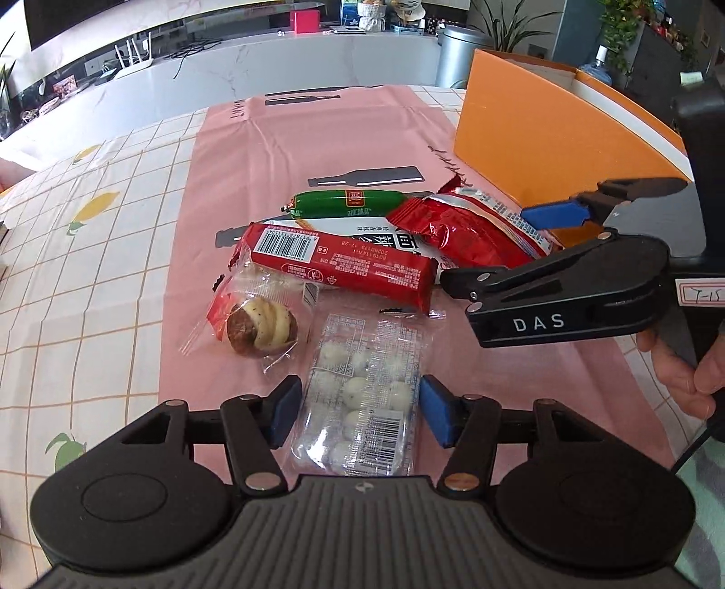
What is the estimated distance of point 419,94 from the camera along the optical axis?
41.0 centimetres

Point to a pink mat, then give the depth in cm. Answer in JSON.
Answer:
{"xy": [317, 136], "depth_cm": 31.4}

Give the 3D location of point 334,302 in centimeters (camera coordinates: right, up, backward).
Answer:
(-1.7, 0.0, -19.2)

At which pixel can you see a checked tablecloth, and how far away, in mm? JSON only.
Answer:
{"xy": [91, 272], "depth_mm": 201}

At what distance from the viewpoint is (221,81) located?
1.182 m

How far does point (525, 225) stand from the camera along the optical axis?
21.2 centimetres

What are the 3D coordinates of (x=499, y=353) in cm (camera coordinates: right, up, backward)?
(7.8, -2.9, -18.1)

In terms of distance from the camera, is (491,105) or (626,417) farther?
(491,105)

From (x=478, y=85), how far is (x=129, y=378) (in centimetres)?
34.2

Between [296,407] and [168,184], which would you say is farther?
[168,184]

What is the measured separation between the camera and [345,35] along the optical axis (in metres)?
1.185

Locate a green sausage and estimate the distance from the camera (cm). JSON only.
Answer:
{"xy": [347, 203], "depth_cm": 22.2}

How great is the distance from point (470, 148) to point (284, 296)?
0.232 meters

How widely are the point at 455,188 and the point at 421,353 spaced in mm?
142

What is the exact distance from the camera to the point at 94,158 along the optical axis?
307 mm

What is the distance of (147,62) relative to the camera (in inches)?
39.81

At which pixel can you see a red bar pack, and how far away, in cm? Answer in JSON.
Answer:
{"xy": [340, 263], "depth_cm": 17.7}

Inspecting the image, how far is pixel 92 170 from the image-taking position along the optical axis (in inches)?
11.38

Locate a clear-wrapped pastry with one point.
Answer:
[261,326]

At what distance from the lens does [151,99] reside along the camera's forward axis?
3.625 feet

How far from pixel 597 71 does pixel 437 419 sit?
8.355 ft
